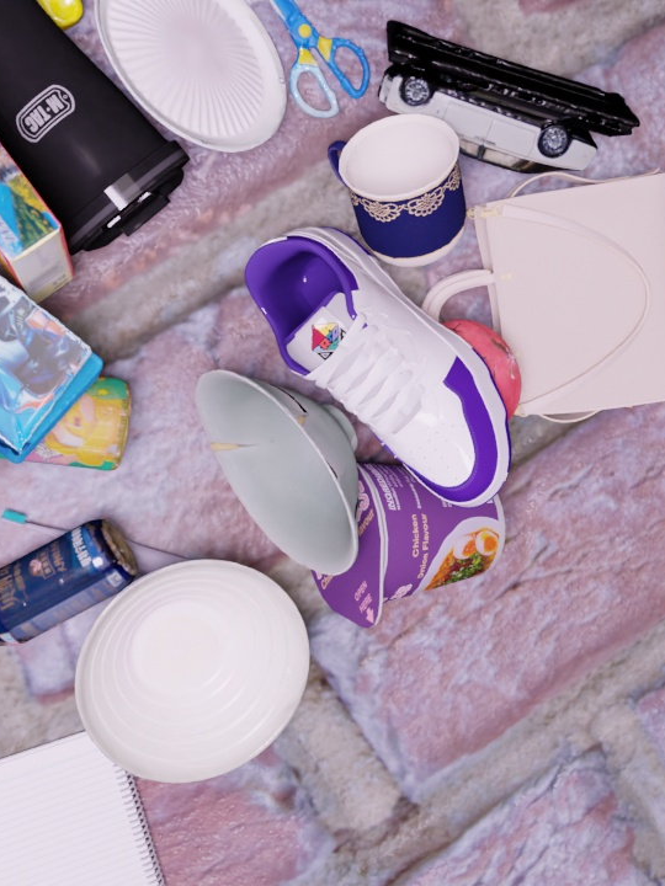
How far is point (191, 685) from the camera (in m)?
0.822
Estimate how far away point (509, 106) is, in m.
0.811
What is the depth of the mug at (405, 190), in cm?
84.2
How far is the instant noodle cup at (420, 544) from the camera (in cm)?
86.7
